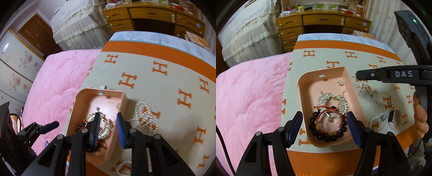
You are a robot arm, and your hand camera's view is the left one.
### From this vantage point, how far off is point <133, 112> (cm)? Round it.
About 19 centimetres.

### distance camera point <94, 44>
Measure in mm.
About 1216 millimetres.

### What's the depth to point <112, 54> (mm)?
About 297 millimetres.

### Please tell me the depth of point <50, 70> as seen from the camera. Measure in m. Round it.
About 0.85 metres.

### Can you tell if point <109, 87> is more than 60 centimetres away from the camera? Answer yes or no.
No.

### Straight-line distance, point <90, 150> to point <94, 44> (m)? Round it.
About 1.43 metres.

